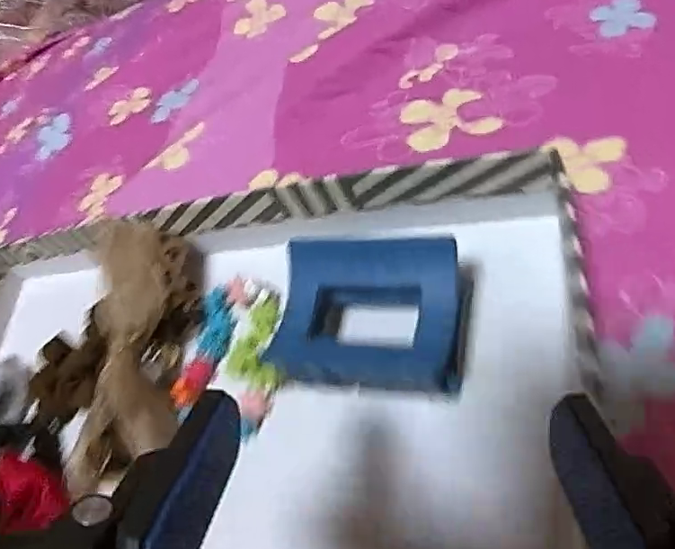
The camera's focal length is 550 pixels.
Identify whichever of the point at [179, 206] and the point at [143, 475] lies farther from the camera.
Answer:
the point at [179, 206]
Next, the distance between the point at [179, 206] and the point at [150, 2]. Roughly is fine.
Answer:
0.42 m
What's the depth to the point at [20, 57]? Roughly is fine.
Answer:
0.61 m
The point at [500, 234] closer than 0.5 m to the lens? Return a boolean.
Answer:
true
depth of the point at [150, 2]
Roughly is fine.
Answer:
0.53 m
